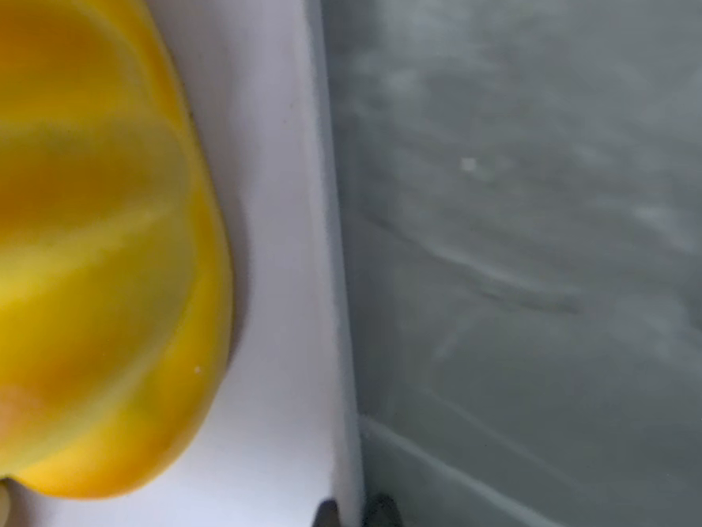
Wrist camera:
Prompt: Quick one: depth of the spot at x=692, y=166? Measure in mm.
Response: around 76 mm

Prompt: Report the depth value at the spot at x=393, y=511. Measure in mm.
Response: around 88 mm

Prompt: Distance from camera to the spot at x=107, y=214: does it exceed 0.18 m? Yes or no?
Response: no

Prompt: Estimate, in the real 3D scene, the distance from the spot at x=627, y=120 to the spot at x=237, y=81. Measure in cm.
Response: around 7 cm

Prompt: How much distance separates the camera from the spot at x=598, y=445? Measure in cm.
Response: around 9 cm

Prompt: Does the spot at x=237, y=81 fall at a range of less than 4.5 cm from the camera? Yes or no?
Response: no

